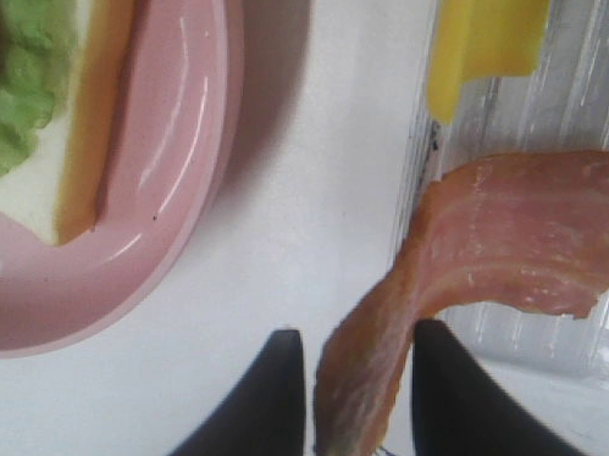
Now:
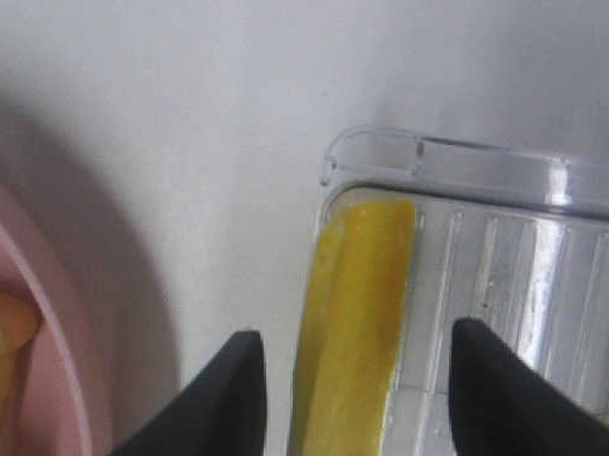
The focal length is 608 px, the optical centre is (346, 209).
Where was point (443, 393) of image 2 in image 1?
out of view
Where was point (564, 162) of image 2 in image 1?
out of view
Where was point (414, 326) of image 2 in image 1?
out of view
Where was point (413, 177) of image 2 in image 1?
out of view
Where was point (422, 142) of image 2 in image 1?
out of view
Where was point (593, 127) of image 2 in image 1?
out of view
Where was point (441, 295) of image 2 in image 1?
out of view
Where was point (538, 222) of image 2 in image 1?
out of view
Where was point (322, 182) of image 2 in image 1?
out of view
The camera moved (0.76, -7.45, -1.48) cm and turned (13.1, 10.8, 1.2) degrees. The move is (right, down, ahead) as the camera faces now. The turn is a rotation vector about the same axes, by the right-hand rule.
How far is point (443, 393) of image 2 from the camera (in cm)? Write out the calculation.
Same point in image 1: out of view, so can't triangulate
Estimated depth ≈ 18.8 cm
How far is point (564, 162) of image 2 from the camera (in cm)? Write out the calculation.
Same point in image 1: out of view, so can't triangulate
Estimated depth ≈ 18.0 cm
